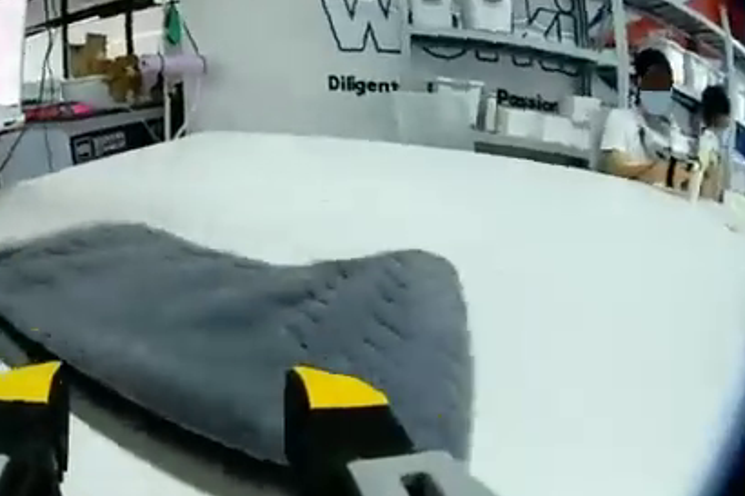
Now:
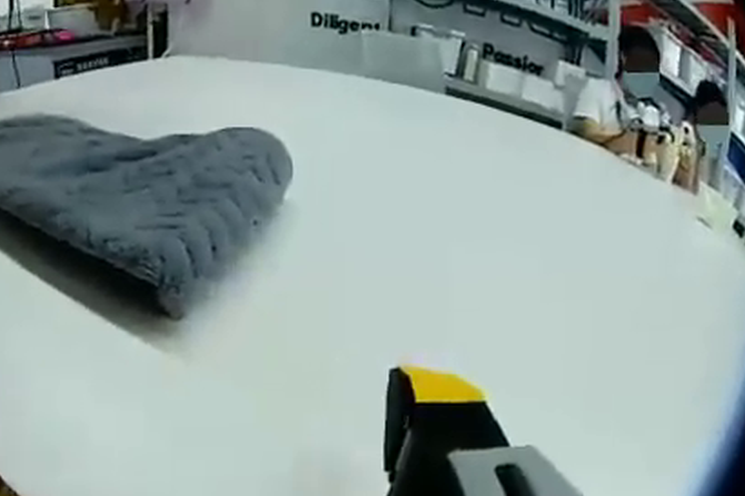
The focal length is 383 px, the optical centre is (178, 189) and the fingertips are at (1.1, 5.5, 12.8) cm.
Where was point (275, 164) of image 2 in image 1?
[459, 298]
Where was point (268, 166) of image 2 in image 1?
[456, 303]
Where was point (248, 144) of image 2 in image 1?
[433, 276]
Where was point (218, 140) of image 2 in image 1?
[393, 272]
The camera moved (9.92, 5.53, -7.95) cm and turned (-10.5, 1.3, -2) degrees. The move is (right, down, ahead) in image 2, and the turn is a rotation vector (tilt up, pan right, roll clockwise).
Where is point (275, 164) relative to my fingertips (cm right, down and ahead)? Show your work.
Same point in image 1: (459, 298)
Lens distortion: too large to triangulate
Depth by eye ≈ 28.4 cm
Right of the camera = (x - centre x) · depth / focal length = (275 - 178) · 28.4 / 383 = 7.2 cm
Down from the camera = (y - centre y) · depth / focal length = (164 - 189) · 28.4 / 383 = -1.9 cm
Offset = (right, down, depth) - fingertips = (7.2, -1.9, 28.4) - (1.1, 5.5, 12.8) = (6.1, -7.4, 15.6) cm
If I closed now, would that point be between the fingertips? no
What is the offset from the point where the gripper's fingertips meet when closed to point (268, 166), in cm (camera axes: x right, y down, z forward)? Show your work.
Same point in image 1: (456, 303)
Lens distortion: too large to triangulate
Depth by eye ≈ 27.9 cm
Right of the camera = (x - centre x) · depth / focal length = (268 - 178) · 27.9 / 383 = 6.6 cm
Down from the camera = (y - centre y) · depth / focal length = (166 - 189) · 27.9 / 383 = -1.7 cm
Offset = (right, down, depth) - fingertips = (6.6, -1.7, 27.9) - (1.1, 5.5, 12.8) = (5.5, -7.2, 15.1) cm
If I closed now, would that point be between the fingertips? no
